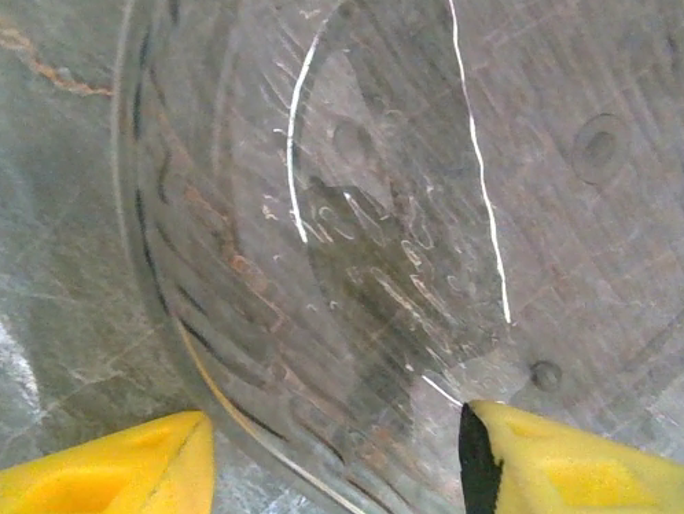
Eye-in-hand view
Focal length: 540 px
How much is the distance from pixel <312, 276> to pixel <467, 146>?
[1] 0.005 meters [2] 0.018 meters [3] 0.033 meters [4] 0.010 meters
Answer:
[3]
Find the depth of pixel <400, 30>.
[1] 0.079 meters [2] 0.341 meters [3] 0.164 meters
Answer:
[1]
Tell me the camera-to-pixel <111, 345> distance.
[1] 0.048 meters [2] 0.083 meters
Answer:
[2]
